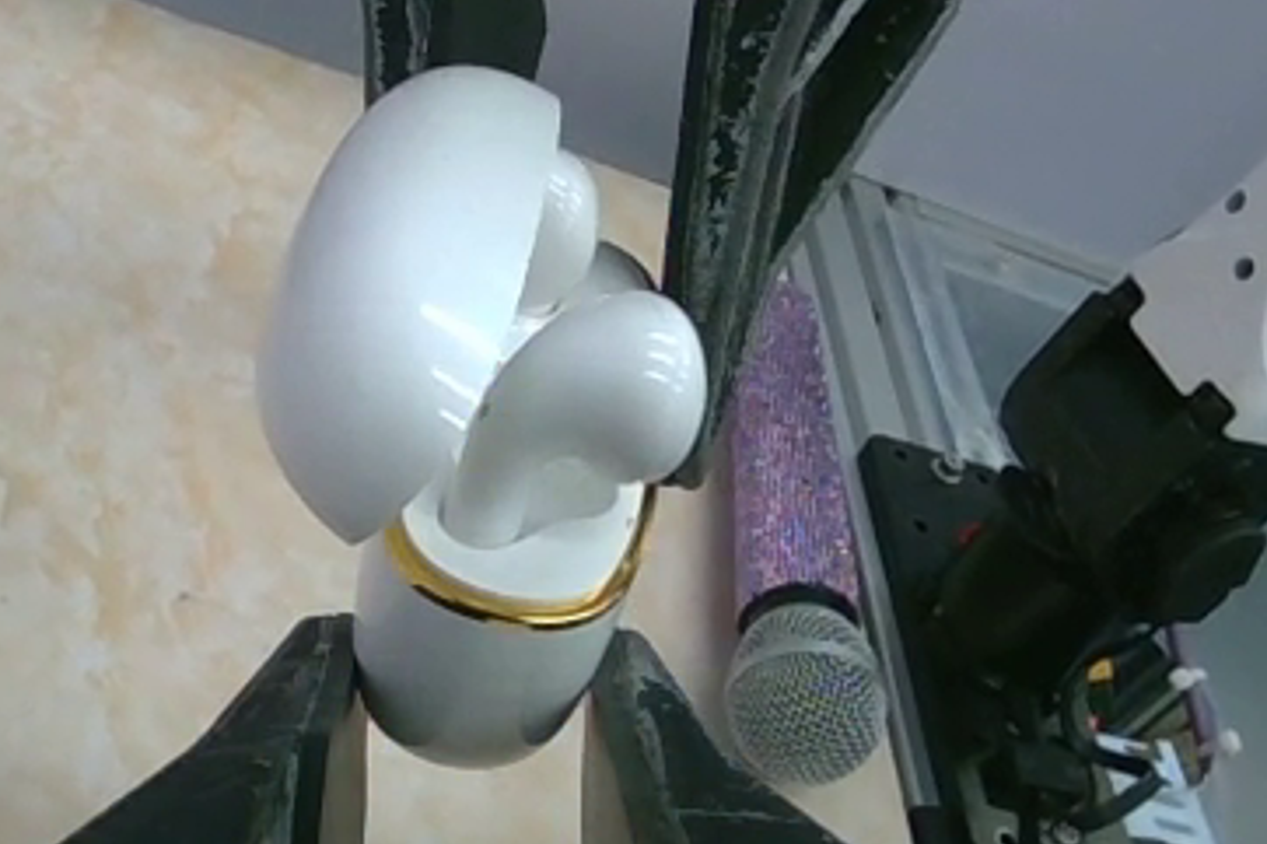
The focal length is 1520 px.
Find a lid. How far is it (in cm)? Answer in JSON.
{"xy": [425, 208], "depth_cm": 12.2}
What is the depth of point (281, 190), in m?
0.602
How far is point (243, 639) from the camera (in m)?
0.448
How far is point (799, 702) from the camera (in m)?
0.466
